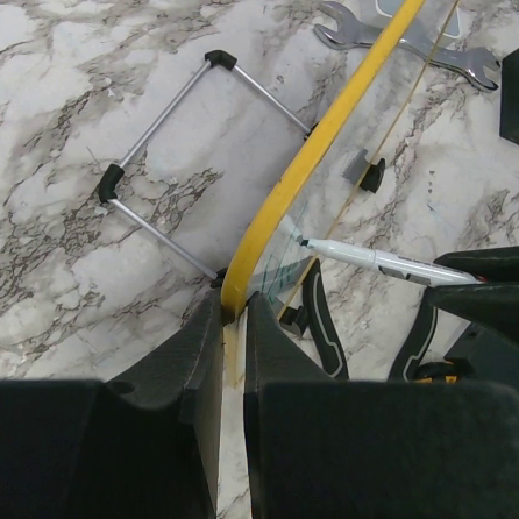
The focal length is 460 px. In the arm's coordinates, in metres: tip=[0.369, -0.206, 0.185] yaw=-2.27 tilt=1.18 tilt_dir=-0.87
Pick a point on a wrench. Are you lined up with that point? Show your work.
Wrench: at (352, 35)
Going straight down, the gripper lands at: (237, 303)
Error right in the image ≈ 0.158 m
Error up in the image ≈ 0.272 m
Image right, in the arm's axes = (cos(yaw), sin(yaw)) = (cos(-2.27), sin(-2.27)) = (-0.644, -0.765)
Image up, in the arm's axes = (-sin(yaw), cos(yaw)) = (0.765, -0.644)
Move = error right × image right + error up × image up = 0.158 × (-0.644, -0.765) + 0.272 × (0.765, -0.644) = (0.106, -0.296) m
New position = tip + move = (0.369, -0.206) + (0.106, -0.296) = (0.475, -0.502) m
Distance to move = √(0.106² + (-0.296)²) = 0.314 m
Lined up (within 0.02 m)? 0.314 ≥ 0.02, so no
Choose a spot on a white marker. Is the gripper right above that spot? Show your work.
White marker: at (392, 265)
Going straight down, the gripper lands at: (237, 303)
Error right in the image ≈ 0.075 m
Error up in the image ≈ 0.021 m
Image right, in the arm's axes = (cos(yaw), sin(yaw)) = (cos(-2.27), sin(-2.27)) = (-0.644, -0.765)
Image up, in the arm's axes = (-sin(yaw), cos(yaw)) = (0.765, -0.644)
Move = error right × image right + error up × image up = 0.075 × (-0.644, -0.765) + 0.021 × (0.765, -0.644) = (-0.032, -0.071) m
New position = tip + move = (0.369, -0.206) + (-0.032, -0.071) = (0.337, -0.277) m
Distance to move = √((-0.032)² + (-0.071)²) = 0.078 m
Lined up (within 0.02 m)? 0.078 ≥ 0.02, so no
